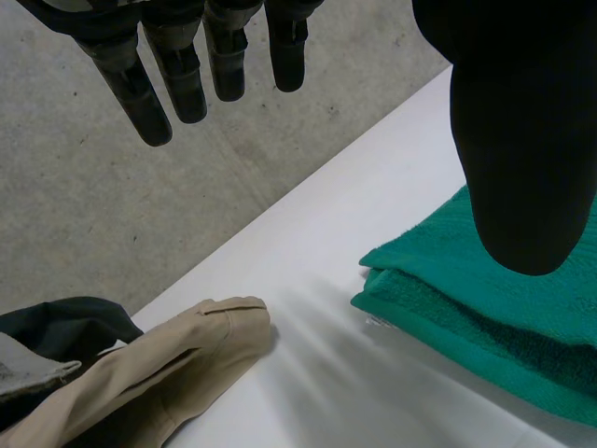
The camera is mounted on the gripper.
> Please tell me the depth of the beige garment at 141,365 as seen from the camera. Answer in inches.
Estimated at 9.4 inches.
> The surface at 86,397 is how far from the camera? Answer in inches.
Roughly 8.5 inches.
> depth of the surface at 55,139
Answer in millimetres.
Around 527 millimetres.
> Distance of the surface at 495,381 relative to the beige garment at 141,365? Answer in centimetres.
They're about 21.0 centimetres apart.
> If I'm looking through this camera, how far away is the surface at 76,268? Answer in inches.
About 22.2 inches from the camera.
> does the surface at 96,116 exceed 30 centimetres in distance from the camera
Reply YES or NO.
YES
